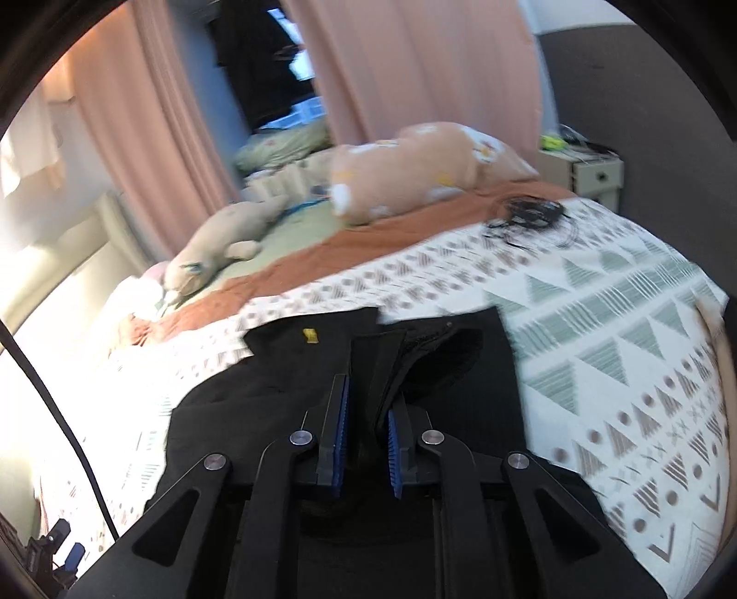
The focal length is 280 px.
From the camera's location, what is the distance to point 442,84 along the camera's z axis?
44.41 inches

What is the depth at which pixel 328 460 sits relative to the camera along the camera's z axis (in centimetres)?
6.6

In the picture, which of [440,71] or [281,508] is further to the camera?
[440,71]

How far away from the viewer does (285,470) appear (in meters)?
0.060

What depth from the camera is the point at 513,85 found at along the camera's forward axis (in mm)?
1081

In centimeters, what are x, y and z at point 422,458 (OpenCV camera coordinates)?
(1.6, 4.2, 6.9)

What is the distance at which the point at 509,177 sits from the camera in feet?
2.861

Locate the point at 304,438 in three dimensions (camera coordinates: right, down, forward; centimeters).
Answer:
(-1.7, 3.8, 7.3)

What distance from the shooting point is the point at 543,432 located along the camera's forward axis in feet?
0.793

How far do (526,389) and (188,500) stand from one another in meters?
0.345

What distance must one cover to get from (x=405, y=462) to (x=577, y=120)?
2.098 m

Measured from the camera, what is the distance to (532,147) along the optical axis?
123.7 cm

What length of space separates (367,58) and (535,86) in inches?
37.40

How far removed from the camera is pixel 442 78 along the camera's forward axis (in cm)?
110.8

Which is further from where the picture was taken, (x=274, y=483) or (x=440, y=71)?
(x=440, y=71)

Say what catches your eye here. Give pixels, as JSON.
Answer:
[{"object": "small yellow tag", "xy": [309, 335]}]

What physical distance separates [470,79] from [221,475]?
172.3 centimetres
